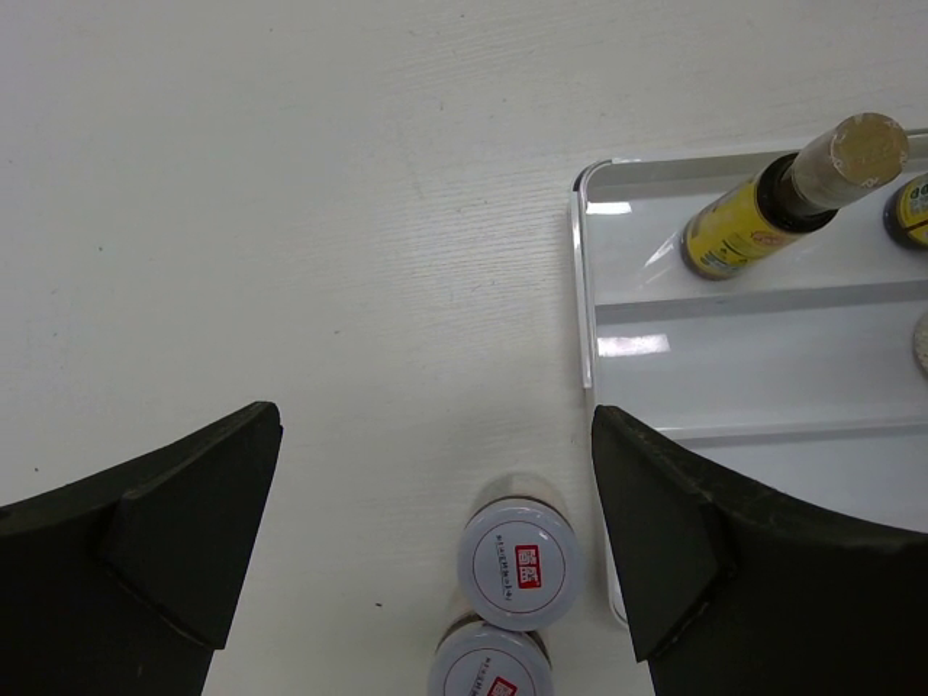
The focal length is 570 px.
object width the jar at column 519, row 557 - 5.9 centimetres
